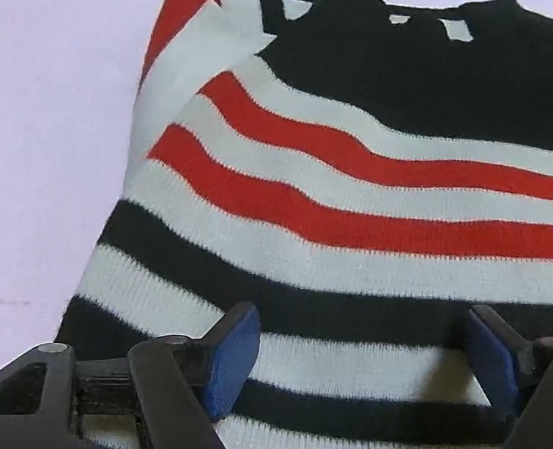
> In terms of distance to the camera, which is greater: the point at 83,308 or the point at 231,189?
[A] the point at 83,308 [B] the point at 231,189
B
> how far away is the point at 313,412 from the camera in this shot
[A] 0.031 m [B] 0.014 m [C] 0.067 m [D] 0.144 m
D
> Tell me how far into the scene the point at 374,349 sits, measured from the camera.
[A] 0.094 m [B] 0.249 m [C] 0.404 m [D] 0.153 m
D
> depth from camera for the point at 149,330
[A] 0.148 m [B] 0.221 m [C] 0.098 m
A
